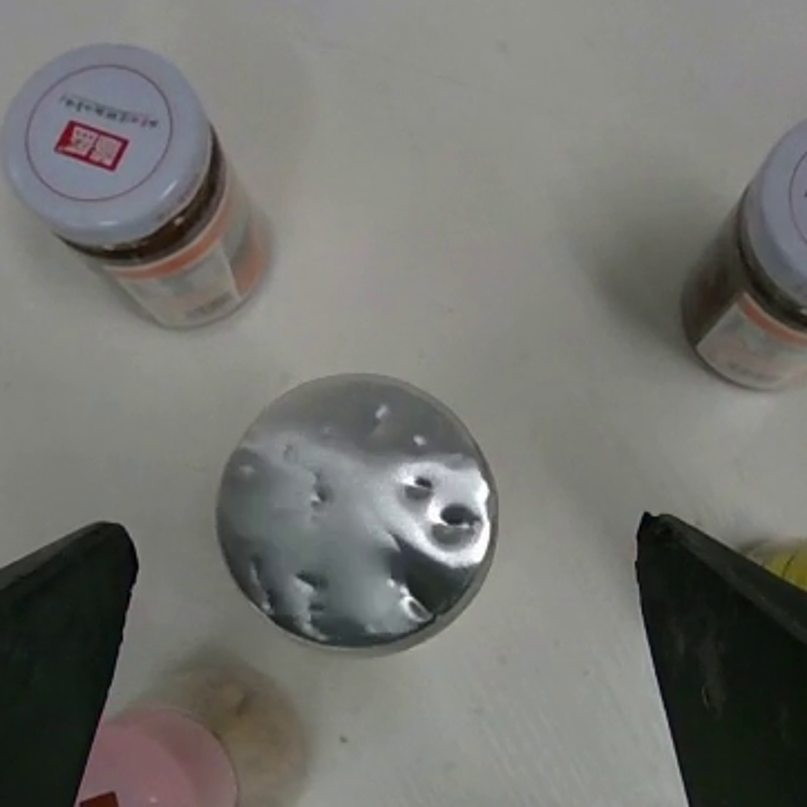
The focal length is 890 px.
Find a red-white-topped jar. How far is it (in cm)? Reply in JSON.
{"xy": [112, 159], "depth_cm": 25.7}
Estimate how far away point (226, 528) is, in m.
0.178
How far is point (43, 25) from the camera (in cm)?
37.4
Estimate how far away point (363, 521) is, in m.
0.175
